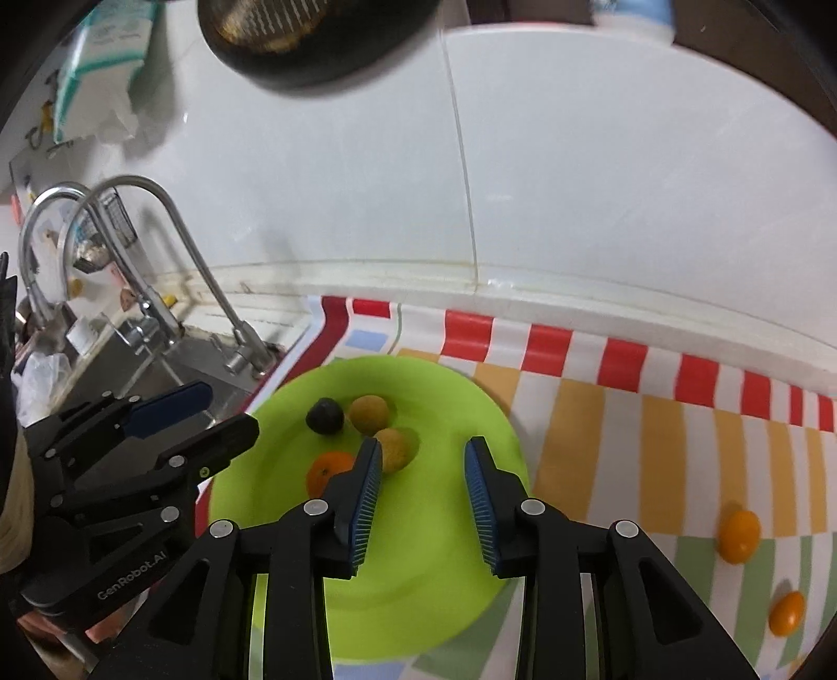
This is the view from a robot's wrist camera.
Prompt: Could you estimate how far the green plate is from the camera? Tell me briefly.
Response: 5.7 inches from the camera.

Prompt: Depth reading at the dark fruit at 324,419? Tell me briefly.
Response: 8.4 inches, roughly.

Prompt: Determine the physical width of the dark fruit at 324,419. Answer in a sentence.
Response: My estimate is 1.0 inches.

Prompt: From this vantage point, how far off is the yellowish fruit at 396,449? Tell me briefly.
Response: 7.6 inches from the camera.

